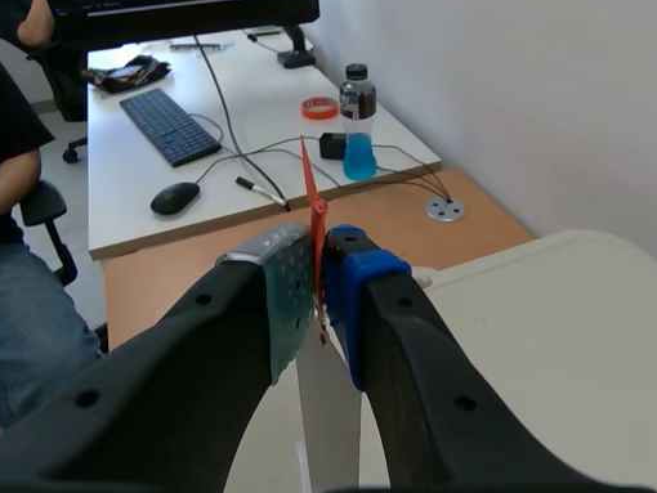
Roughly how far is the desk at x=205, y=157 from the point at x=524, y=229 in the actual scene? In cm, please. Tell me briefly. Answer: Going straight from the desk at x=205, y=157 to the point at x=524, y=229 covers 69.1 cm.
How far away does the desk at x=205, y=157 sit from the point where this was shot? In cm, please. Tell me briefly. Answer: The desk at x=205, y=157 appears at a camera distance of 113.1 cm.
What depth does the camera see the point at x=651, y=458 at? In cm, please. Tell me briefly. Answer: Along the camera's viewing axis, the point at x=651, y=458 is 33.7 cm out.
